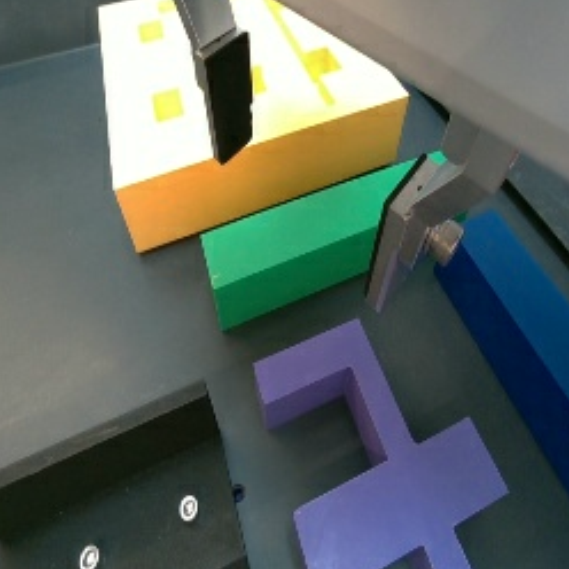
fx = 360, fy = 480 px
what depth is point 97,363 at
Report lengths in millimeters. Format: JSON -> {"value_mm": 237}
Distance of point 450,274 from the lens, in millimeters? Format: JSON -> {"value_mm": 253}
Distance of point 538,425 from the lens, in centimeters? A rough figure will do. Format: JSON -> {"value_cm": 21}
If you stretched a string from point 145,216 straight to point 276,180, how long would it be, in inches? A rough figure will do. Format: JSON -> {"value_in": 4}
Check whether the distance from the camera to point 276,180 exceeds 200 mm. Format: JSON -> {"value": true}
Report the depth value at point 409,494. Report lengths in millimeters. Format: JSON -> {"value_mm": 171}
